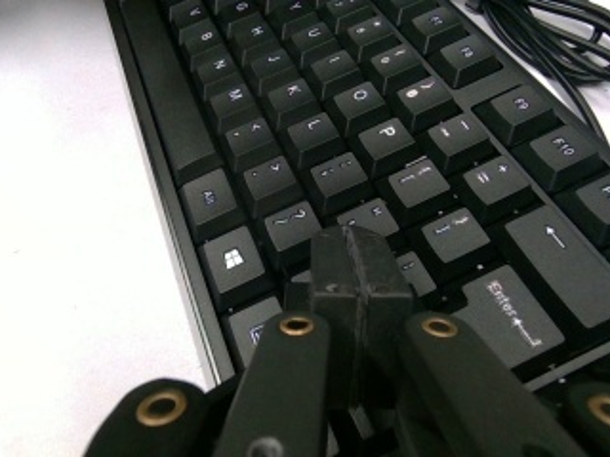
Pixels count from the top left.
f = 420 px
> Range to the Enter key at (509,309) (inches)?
3.9
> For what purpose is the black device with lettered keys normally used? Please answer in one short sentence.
It is normally used for typing text and commands into a computer.
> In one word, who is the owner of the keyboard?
Unknown; the photo cannot tell.
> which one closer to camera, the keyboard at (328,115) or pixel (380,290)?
pixel (380,290)
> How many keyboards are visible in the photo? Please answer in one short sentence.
There is one keyboard visible.
